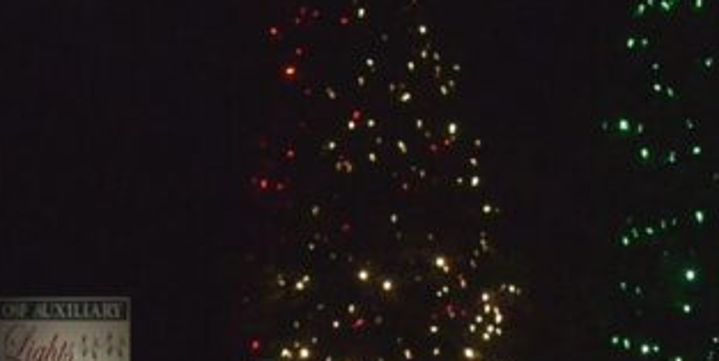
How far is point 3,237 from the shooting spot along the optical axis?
31.8m

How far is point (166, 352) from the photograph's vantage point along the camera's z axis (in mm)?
27159

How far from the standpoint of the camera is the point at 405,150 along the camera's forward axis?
1701cm

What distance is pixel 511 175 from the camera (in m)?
19.6

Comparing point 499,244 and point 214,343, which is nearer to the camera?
point 499,244

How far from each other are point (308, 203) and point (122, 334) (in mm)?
3229

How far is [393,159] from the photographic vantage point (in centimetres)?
1697

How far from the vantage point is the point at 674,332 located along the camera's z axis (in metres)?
14.6

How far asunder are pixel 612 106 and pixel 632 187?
834 millimetres

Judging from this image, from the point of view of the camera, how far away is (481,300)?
17.3 metres

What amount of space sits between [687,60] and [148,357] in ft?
45.4

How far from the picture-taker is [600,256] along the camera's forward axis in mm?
19446

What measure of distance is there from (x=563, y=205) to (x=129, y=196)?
13.5 meters

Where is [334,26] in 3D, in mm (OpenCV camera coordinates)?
(-248, -1495, 17048)

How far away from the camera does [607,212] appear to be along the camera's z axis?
18.5m

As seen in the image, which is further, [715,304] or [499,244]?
[499,244]

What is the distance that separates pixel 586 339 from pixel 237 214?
5106 millimetres

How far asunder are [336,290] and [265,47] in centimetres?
260

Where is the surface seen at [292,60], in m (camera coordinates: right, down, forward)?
(-0.65, -1.17, 17.10)

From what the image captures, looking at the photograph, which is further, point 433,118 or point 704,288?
point 433,118

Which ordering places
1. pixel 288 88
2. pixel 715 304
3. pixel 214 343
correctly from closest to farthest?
1. pixel 715 304
2. pixel 288 88
3. pixel 214 343

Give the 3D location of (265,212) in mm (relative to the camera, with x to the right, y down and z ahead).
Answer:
(-929, 317, 17208)

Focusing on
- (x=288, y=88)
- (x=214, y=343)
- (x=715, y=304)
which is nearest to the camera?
(x=715, y=304)
